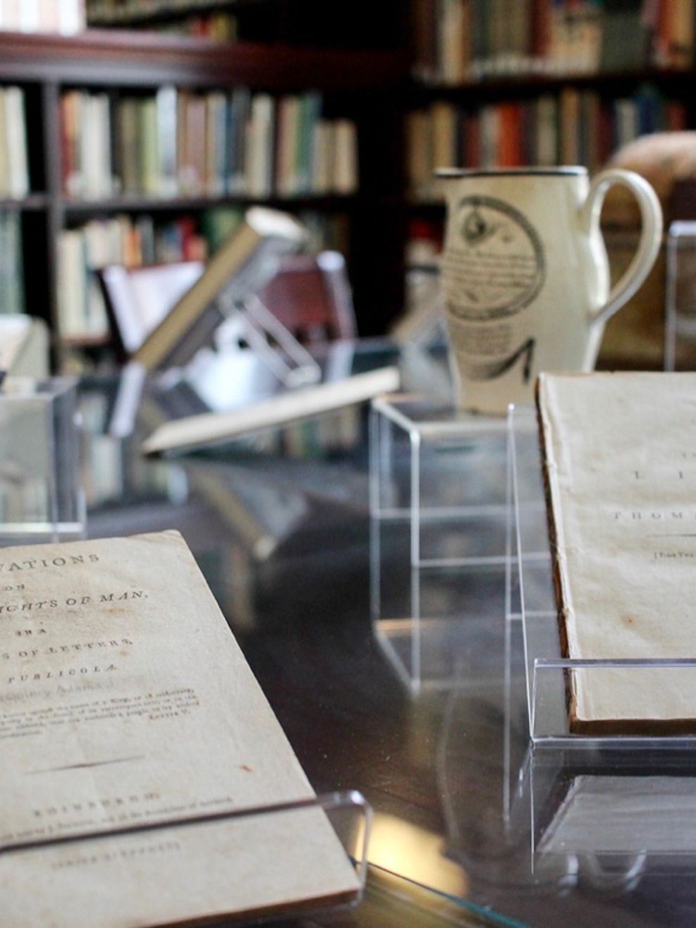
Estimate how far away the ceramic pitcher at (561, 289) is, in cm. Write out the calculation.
Endpoints: (503, 169), (503, 414)
Real size ≈ 16.5 cm
Size in pixels = 414 - 169 = 245 px
Focal length ≈ 1440 px
Distance from the camera = focal length * real size / size in pixels = 1440 * 16.5 / 245 = 97.0 cm
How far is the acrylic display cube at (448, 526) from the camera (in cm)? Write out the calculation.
Endpoints: (437, 400), (437, 690)
Real size ≈ 19.9 cm
Size in pixels = 690 - 400 = 290 px
Distance from the camera = focal length * real size / size in pixels = 1440 * 19.9 / 290 = 98.8 cm
